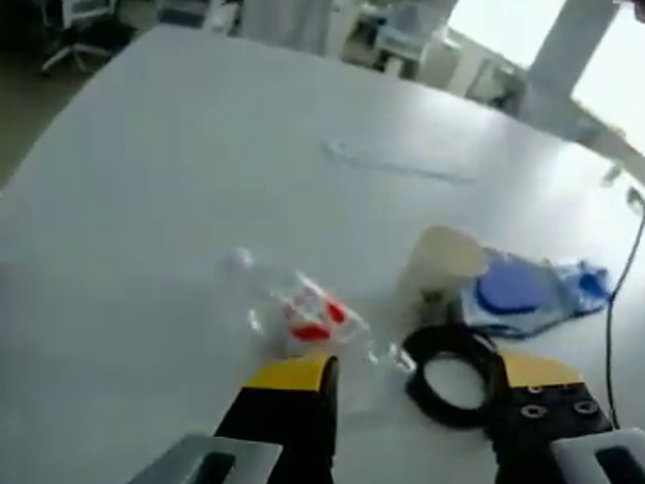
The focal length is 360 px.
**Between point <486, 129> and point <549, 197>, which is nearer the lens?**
It looks like point <549, 197> is nearer.

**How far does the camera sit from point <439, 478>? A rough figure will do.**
Depth: 230 millimeters.

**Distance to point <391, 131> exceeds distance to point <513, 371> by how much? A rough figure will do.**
612 millimeters farther.

